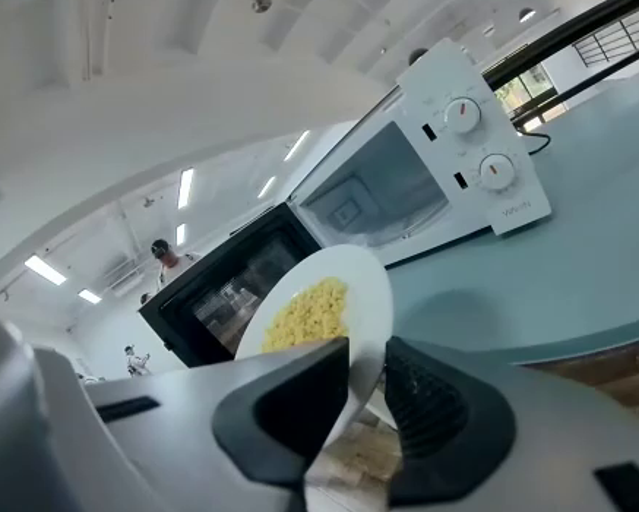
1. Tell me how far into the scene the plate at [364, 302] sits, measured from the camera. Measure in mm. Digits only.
132
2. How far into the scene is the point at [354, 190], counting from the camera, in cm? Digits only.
62.9
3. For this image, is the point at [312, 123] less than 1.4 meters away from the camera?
no
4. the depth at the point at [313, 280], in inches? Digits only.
6.8
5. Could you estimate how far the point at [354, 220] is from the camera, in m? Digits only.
0.608
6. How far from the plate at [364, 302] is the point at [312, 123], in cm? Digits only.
355.2
